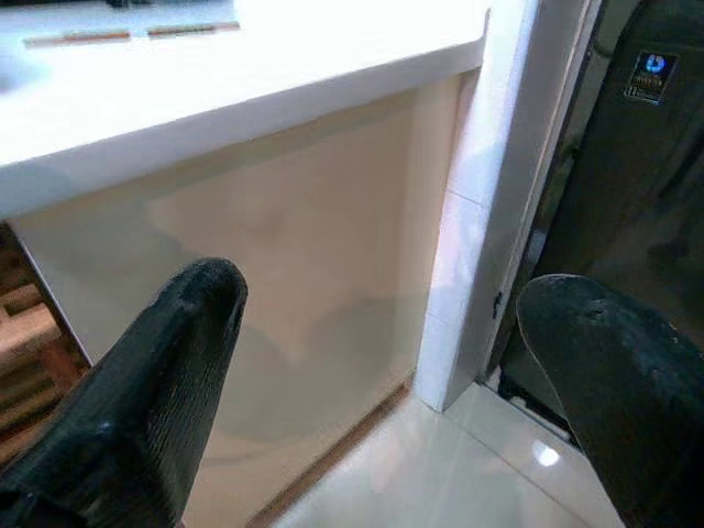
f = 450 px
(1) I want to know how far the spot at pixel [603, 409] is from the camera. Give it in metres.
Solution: Maybe 0.074 m.
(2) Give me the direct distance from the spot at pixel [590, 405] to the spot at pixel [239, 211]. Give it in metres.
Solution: Around 0.391 m, point to point.
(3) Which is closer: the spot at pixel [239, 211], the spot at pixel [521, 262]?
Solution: Going with the spot at pixel [239, 211].
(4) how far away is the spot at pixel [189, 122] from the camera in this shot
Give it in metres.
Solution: About 0.349 m from the camera.
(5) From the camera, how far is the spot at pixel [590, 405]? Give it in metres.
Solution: About 0.078 m from the camera.
